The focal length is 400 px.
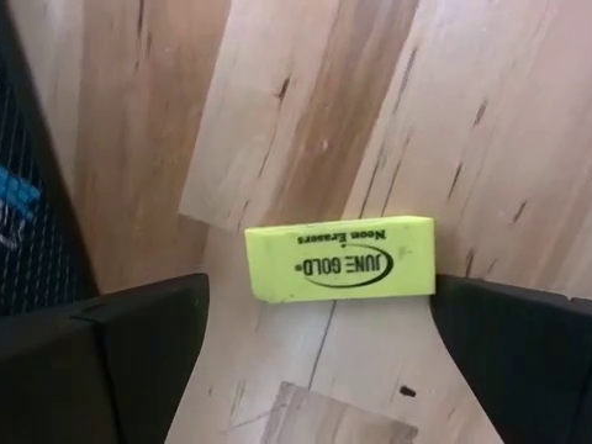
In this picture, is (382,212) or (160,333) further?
(382,212)

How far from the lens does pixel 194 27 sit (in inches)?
4.14

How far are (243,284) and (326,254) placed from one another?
2.9 centimetres

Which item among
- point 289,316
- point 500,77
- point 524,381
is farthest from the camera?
point 289,316

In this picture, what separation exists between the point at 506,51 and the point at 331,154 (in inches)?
1.96

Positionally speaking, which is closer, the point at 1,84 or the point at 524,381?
the point at 524,381

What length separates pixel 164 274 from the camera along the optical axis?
4.83 inches

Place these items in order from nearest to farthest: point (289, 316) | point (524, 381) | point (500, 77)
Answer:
1. point (524, 381)
2. point (500, 77)
3. point (289, 316)

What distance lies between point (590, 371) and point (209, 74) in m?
0.104

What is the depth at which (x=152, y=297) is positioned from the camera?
76 millimetres

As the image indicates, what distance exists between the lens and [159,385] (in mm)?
75

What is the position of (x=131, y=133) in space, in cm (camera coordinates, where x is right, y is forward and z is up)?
(-4.7, 11.3, 2.5)

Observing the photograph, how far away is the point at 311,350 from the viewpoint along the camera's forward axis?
124mm

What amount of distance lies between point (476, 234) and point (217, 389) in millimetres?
94

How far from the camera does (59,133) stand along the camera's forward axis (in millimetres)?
115

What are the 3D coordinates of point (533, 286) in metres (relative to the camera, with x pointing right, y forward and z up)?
(0.066, 0.112, -0.018)

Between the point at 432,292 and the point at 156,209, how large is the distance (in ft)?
0.269

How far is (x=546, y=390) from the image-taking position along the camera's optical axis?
0.069m

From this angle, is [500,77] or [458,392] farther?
[458,392]

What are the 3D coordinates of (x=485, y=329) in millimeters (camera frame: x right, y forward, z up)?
(41, 85, -23)

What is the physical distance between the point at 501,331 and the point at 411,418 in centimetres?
6.1

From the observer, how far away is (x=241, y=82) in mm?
107

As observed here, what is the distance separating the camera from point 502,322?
80mm
